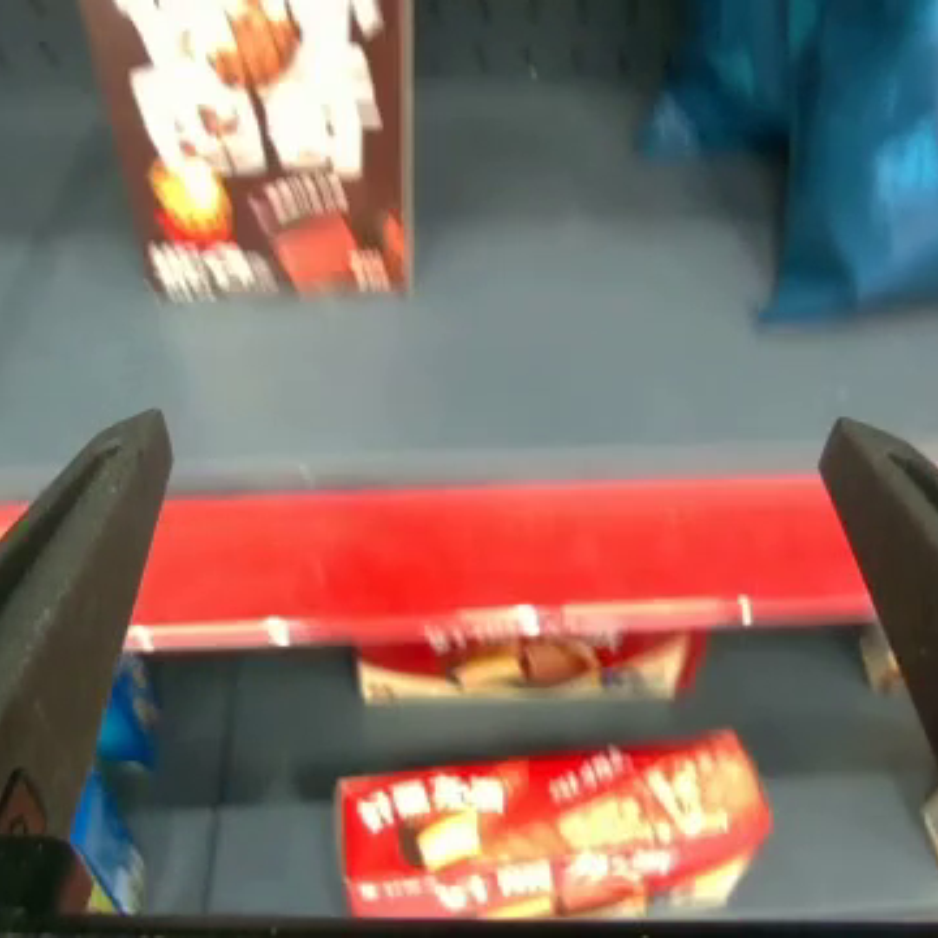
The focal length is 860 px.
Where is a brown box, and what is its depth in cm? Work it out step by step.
Pixel: (256, 87)
Opposite edges: (118, 151), (410, 151)
Apparent size = 410 - 118 = 292 px
Real size: about 9.5 cm
Depth = focal length * real size / apparent size = 860 * 9.5 / 292 = 28.0 cm
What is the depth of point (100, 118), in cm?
41.9
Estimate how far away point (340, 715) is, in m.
0.662
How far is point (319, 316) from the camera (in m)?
0.297
